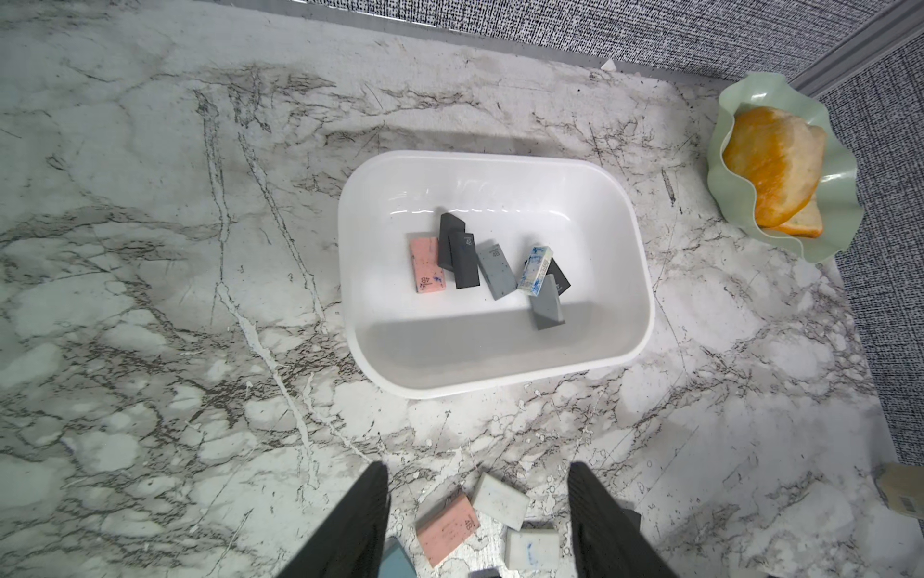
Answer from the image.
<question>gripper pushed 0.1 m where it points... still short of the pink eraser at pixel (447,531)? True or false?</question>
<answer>false</answer>
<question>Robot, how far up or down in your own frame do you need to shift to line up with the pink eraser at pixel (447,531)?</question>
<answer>down: 0.165 m</answer>
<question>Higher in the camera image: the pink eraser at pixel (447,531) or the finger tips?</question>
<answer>the finger tips</answer>
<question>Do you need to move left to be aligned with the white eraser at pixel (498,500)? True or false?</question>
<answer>false</answer>
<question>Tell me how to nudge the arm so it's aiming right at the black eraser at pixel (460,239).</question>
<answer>left: 0.010 m / up: 0.004 m</answer>
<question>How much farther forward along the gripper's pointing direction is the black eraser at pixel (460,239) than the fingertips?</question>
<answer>~0.197 m</answer>
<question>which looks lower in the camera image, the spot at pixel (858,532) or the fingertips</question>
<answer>the spot at pixel (858,532)</answer>
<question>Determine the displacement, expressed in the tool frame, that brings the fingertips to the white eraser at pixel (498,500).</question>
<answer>right: 0.021 m / down: 0.161 m / forward: 0.095 m</answer>
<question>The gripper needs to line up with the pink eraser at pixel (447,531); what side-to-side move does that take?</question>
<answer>left: 0.018 m</answer>
